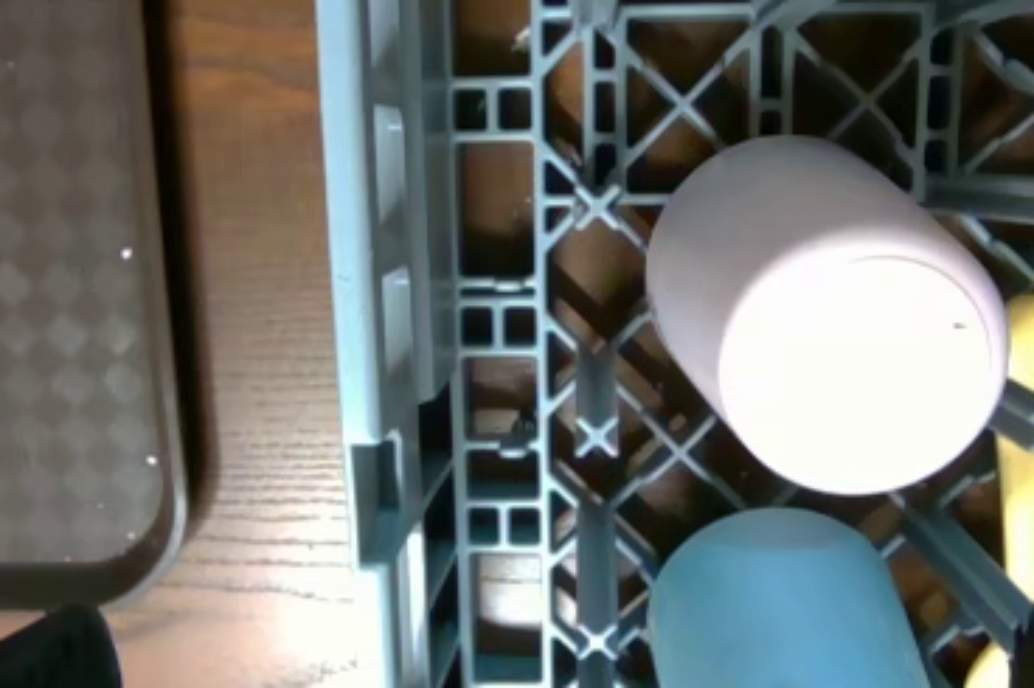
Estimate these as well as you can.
### What's the distance from my viewpoint to the white-pink cup at (827,307)? Give it in meters.
0.17

### Give your best guess for how wide the white-pink cup at (827,307) is. Give it in meters.
0.06

